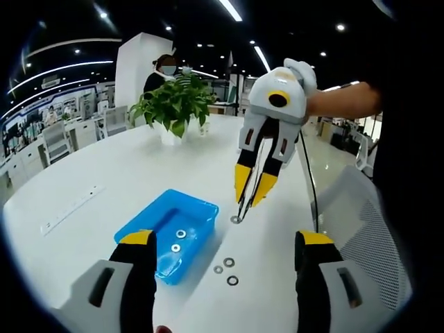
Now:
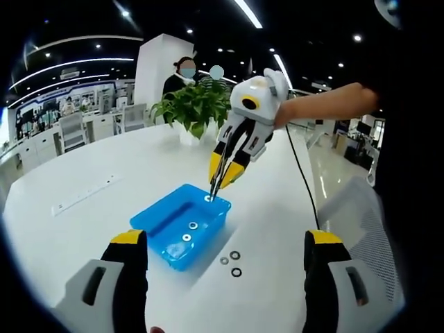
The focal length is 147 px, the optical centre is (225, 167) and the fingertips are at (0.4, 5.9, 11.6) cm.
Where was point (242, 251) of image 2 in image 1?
[236, 257]
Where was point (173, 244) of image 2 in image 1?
[162, 256]
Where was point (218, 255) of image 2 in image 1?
[211, 264]
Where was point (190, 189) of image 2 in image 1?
[174, 194]
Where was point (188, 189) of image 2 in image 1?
[172, 195]
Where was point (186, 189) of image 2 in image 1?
[169, 195]
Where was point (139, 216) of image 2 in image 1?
[124, 228]
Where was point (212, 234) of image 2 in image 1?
[202, 242]
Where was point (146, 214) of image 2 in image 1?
[132, 225]
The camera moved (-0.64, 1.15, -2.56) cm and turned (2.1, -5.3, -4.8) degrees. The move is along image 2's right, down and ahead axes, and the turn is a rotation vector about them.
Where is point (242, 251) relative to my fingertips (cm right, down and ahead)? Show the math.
In image 1: (236, 257)
Lens distortion: too large to triangulate
Depth by eye ≈ 24.4 cm
Right of the camera ≈ 3.3 cm
Down from the camera ≈ 15.8 cm
Offset = (right, down, depth) - fingertips = (3.3, 15.8, 24.4) - (0.4, 5.9, 11.6) = (2.9, 9.9, 12.8) cm
Would closing now pinch that exact spot? no
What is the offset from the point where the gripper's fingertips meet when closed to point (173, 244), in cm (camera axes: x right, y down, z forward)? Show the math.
In image 1: (162, 256)
Lens distortion: too large to triangulate
Depth by eye ≈ 23.5 cm
Right of the camera ≈ -9.6 cm
Down from the camera ≈ 14.3 cm
Offset = (right, down, depth) - fingertips = (-9.6, 14.3, 23.5) - (0.4, 5.9, 11.6) = (-10.0, 8.4, 11.9) cm
Would closing now pinch that exact spot? no
